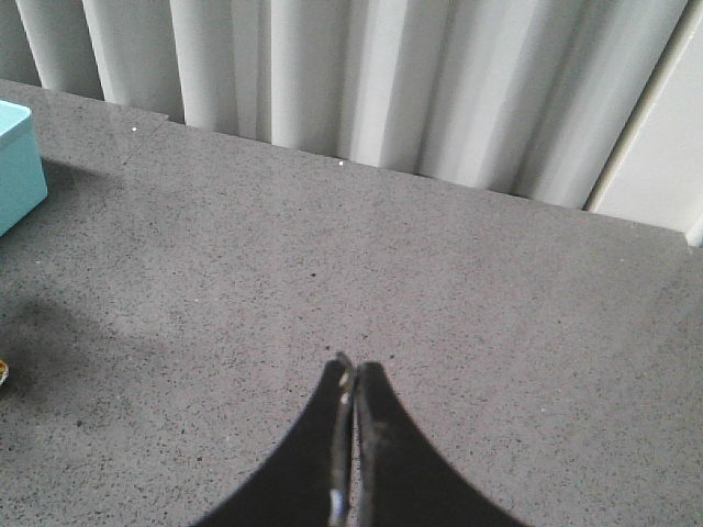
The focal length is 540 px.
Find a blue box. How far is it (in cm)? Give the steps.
Location: (23, 183)
Edges: (23, 107), (23, 215)
Size in pixels = 215 − 107 = 108 px
Real size ≈ 11.0 cm
Distance = focal length × real size / size in pixels = 540 × 11.0 / 108 = 55.0 cm
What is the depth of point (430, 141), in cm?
71.1
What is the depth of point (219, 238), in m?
0.581
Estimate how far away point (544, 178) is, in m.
0.695
